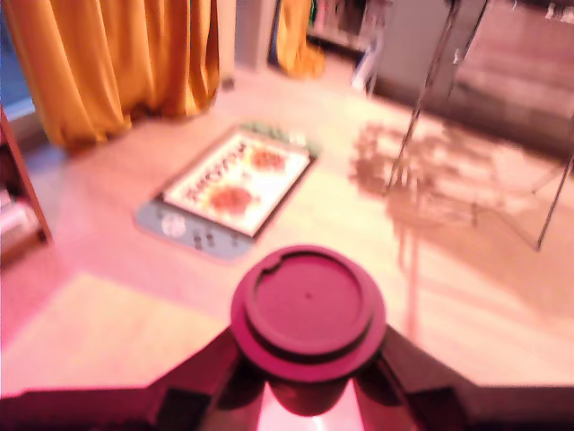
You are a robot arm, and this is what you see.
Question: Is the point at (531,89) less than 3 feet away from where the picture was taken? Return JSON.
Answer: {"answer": false}

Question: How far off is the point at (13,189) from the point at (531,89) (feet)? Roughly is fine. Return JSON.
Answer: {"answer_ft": 6}

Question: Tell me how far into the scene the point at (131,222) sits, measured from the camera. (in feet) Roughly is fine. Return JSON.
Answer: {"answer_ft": 4}

